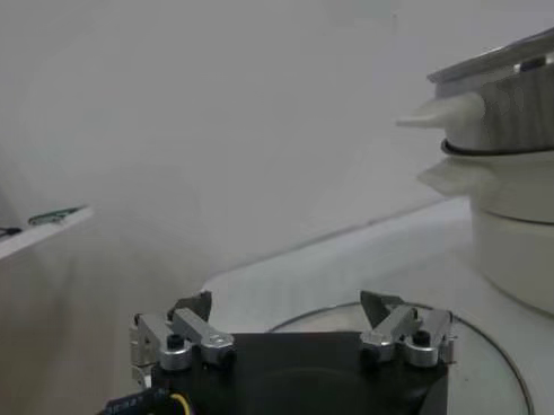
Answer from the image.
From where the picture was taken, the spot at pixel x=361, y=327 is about 38.8 centimeters away.
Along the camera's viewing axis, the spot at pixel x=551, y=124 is 24.4 centimeters out.
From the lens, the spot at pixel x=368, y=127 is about 64.4 centimeters away.
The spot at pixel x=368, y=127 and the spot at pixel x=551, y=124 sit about 40.9 centimeters from each other.
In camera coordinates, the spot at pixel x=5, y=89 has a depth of 67.6 centimeters.
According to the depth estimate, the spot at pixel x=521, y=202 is 28.7 centimeters from the camera.
